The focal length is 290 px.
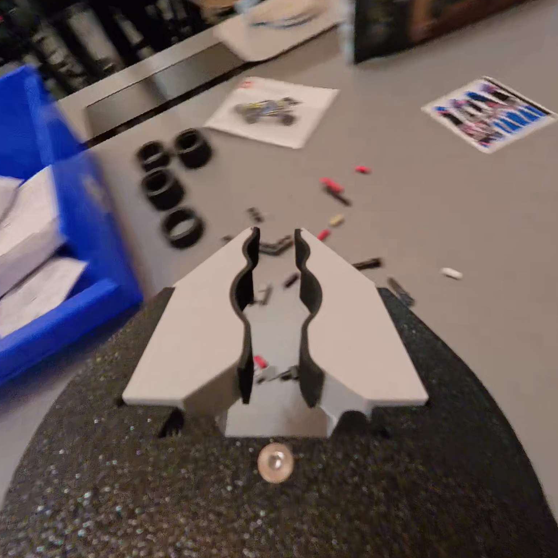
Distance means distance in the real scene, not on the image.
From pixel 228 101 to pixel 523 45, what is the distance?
1.120 feet

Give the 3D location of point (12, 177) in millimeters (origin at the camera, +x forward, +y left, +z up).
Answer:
(359, 337, 129)

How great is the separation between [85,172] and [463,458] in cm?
36.8

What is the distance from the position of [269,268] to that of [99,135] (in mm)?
345

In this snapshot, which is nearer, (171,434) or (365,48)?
(171,434)

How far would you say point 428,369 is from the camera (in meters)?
0.07

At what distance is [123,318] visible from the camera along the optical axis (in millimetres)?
261

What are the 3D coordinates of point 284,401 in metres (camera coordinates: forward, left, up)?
(0.206, -0.003, -0.083)

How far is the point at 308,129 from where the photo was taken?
317mm

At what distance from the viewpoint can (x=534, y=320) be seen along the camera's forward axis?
19.6 cm

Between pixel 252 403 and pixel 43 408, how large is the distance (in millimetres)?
173

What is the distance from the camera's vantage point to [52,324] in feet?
0.68

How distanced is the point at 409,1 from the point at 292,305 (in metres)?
0.36

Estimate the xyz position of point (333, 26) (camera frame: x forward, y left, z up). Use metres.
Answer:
(0.403, -0.078, 0.370)

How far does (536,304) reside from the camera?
7.88 inches

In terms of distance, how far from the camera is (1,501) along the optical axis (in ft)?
0.70

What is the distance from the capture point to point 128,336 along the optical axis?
0.260 ft

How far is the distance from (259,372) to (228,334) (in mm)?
143

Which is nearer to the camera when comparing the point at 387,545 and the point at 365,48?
the point at 387,545

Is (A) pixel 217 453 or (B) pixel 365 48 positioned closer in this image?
(A) pixel 217 453

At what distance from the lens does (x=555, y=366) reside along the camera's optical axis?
0.18 meters
